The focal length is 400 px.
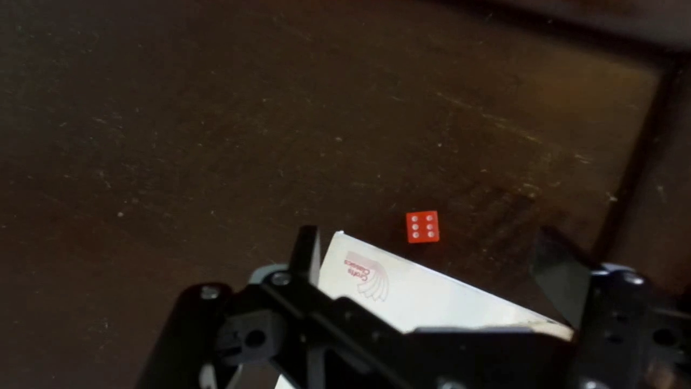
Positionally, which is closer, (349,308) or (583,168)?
(349,308)

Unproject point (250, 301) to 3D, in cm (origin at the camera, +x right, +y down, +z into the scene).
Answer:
(-2.8, 3.0, 11.2)

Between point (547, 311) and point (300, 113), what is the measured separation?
16.4 cm

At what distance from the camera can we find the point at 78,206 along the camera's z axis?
9.69 inches

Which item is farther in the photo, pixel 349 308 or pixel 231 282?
pixel 231 282

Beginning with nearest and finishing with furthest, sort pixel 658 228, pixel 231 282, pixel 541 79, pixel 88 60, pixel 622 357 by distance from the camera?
pixel 622 357
pixel 658 228
pixel 541 79
pixel 231 282
pixel 88 60

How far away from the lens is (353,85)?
0.22 meters

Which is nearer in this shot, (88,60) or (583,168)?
(583,168)

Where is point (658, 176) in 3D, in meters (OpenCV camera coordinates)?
(0.142, -0.009, 0.181)

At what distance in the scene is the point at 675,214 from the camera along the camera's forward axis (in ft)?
0.57

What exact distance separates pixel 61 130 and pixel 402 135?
21.4cm

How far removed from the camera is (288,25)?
8.90 inches

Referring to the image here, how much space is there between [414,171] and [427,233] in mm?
36

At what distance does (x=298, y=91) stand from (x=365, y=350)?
172mm

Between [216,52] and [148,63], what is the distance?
1.78 inches

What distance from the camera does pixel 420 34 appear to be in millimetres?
212

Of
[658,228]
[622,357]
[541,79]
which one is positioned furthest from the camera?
[541,79]

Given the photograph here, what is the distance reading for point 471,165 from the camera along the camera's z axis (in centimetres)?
20.5

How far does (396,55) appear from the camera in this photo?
8.44 inches

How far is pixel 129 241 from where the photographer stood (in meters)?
0.24

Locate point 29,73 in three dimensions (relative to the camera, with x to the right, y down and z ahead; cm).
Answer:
(-20.6, -8.0, 25.7)

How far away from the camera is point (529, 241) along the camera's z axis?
0.20 meters

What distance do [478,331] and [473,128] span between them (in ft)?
0.44
